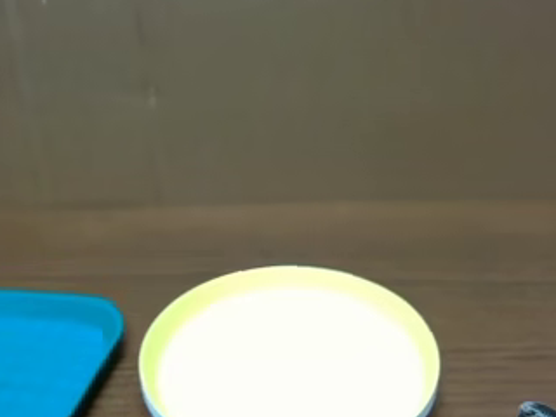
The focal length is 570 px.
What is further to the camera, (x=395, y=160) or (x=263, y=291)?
(x=395, y=160)

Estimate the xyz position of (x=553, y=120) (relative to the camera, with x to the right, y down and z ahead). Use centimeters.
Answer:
(27.8, -8.9, 59.4)

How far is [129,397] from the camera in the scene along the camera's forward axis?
354 mm

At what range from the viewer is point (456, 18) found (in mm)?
560

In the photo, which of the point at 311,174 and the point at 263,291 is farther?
the point at 311,174

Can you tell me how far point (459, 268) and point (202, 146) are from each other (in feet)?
0.973

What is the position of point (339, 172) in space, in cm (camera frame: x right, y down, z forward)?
(6.6, -3.9, 62.7)

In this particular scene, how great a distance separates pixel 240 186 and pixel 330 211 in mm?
105

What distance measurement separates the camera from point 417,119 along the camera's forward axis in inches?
23.62

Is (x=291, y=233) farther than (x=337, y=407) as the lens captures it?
Yes

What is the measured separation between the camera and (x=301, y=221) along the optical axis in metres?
0.590

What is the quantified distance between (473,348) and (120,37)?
1.463 ft

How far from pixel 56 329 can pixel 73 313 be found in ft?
0.058

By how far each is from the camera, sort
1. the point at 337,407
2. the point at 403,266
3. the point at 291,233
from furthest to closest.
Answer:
the point at 291,233 > the point at 403,266 > the point at 337,407

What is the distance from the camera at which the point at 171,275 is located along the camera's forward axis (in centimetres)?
49.9

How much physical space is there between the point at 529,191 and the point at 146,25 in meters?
0.441

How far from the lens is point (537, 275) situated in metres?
0.483

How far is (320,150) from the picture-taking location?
0.617 metres

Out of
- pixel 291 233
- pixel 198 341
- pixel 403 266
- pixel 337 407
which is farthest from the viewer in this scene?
pixel 291 233

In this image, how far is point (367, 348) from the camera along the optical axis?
38.3cm

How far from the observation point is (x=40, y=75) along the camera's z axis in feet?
1.970

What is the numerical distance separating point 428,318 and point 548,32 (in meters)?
0.318

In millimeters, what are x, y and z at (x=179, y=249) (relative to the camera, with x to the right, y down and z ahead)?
(-96, 40, 545)
